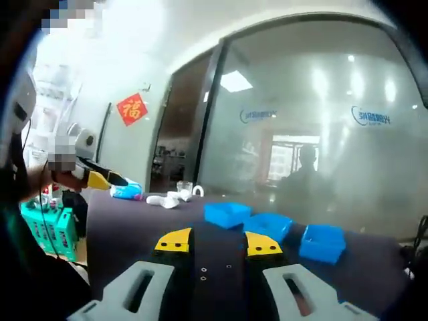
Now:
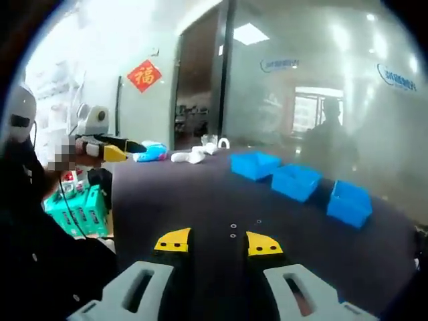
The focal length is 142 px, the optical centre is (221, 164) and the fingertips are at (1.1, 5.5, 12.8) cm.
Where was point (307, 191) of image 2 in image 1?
[279, 236]
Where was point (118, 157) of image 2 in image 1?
[101, 185]
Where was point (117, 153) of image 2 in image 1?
[101, 181]
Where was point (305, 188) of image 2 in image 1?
[277, 234]
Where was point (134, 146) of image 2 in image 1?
[116, 178]
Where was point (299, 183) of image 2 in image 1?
[271, 229]
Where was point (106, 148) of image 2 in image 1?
[92, 173]
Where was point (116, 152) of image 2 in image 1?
[100, 180]
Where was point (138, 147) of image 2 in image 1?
[120, 180]
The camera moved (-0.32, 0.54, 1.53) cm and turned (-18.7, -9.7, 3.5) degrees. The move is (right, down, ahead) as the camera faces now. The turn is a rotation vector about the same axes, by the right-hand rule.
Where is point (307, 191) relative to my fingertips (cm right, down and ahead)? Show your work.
In image 1: (279, 236)
Lens distortion: too large to triangulate
Depth ≈ 30.3 cm
Right of the camera ≈ 21.4 cm
Down from the camera ≈ 6.7 cm
Offset = (right, down, depth) - fingertips = (21.4, 6.7, 30.3) - (1.1, 5.5, 12.8) = (20.3, 1.2, 17.5) cm
Between the fingers? no
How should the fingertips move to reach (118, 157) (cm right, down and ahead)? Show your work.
In image 1: (101, 185)
Lens distortion: too large to triangulate
Depth ≈ 18.6 cm
Right of the camera ≈ -16.9 cm
Down from the camera ≈ -1.2 cm
Offset = (right, down, depth) - fingertips = (-16.9, -1.2, 18.6) - (1.1, 5.5, 12.8) = (-18.0, -6.7, 5.8) cm
Between the fingers? no
